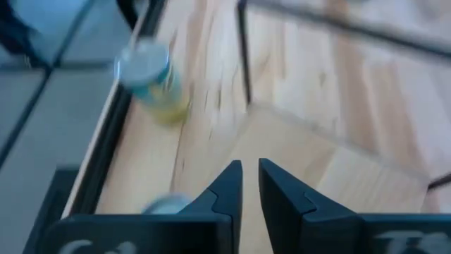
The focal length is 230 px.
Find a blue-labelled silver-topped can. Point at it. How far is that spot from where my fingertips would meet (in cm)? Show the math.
Where the fingertips would meet: at (248, 169), depth ≈ 11.0 cm
Blue-labelled silver-topped can: at (146, 73), depth ≈ 26.3 cm
Ahead = object depth - fingertip depth = 26.3 - 11.0 = 15.3 cm
Right of the fingertips ≈ -10.4 cm
Down from the fingertips ≈ -8.4 cm
Distance = √(ahead² + right² + down²) = √(15.3² + (-10.4)² + (-8.4)²) = 20.3 cm
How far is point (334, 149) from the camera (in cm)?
24.5
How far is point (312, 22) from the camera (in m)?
0.398
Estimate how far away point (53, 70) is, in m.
1.730
